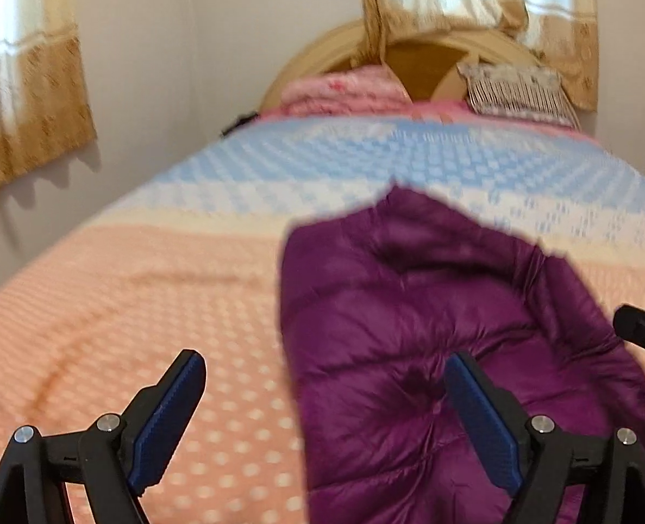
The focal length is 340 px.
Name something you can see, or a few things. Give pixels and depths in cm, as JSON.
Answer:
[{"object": "pink folded blanket", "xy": [342, 93], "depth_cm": 131.1}, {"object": "patterned pillow", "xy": [516, 99], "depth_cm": 126.8}, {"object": "wooden headboard", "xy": [429, 61], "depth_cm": 149.8}, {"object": "purple quilted puffer jacket", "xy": [429, 349], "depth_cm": 18.0}]

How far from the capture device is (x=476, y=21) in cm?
127.1

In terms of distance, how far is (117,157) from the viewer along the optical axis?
146.5cm

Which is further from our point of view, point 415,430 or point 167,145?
point 167,145

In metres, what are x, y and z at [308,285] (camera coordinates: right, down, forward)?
(-0.009, 0.016, 0.230)

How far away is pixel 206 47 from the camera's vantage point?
1.808 metres

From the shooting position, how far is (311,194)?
57.5 centimetres

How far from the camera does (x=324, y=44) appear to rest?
161.2 centimetres

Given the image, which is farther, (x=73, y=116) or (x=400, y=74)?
(x=400, y=74)

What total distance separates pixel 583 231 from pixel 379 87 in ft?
3.825

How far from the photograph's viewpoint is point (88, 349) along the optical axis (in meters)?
0.282

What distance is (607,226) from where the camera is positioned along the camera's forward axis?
16.83 inches

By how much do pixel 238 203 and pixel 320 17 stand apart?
63.88 inches

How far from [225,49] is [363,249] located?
7.137 feet

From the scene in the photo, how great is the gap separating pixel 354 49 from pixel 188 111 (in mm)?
1154

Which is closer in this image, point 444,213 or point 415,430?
point 415,430

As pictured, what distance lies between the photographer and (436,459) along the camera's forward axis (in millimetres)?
137

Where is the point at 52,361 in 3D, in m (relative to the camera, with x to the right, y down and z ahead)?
(-0.292, 0.108, 0.262)
